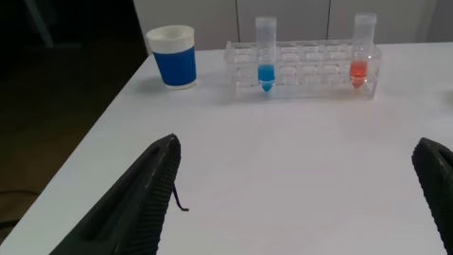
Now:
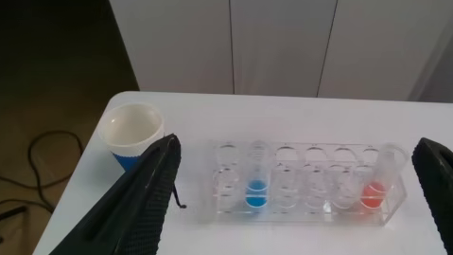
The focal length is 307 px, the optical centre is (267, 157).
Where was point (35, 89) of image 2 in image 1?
[69, 126]
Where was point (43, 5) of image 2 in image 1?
[79, 66]
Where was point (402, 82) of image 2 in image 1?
hidden
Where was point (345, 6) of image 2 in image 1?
[336, 22]
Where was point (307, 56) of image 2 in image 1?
hidden
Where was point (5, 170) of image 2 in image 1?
[39, 189]
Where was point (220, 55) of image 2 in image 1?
hidden
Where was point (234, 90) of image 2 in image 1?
hidden
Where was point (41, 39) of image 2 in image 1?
[76, 90]
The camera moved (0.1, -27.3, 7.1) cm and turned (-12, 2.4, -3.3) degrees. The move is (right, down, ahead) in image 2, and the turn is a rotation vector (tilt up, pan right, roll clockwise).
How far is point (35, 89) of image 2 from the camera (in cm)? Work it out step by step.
In image 1: (69, 126)
Lens distortion: small
With the camera's turn undone = (69, 126) rotated by (12, -2.4, 3.3) degrees = (44, 44)
Shift in y = 44 - 89 = -45 px
Pixels from centre = 44 - 157 = -113 px
Depth = (focal length · move down - pixels from centre · move ahead) / shift = (307 · (-27.3) - (-113) · 7.1) / (-45) = (-8381.1 - (-802.3)) / (-45) = -7578.8 / (-45) = 168.4 cm
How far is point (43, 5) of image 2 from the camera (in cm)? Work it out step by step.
In image 1: (79, 66)
Lens distortion: small
With the camera's turn undone = (79, 66) rotated by (12, -2.4, 3.3) degrees = (50, -27)
Shift in y = -27 - 5 = -32 px
Pixels from centre = -27 - 157 = -184 px
Depth = (focal length · move down - pixels from centre · move ahead) / shift = (307 · (-27.3) - (-184) · 7.1) / (-32) = (-8381.1 - (-1306.4)) / (-32) = -7074.7 / (-32) = 221.1 cm
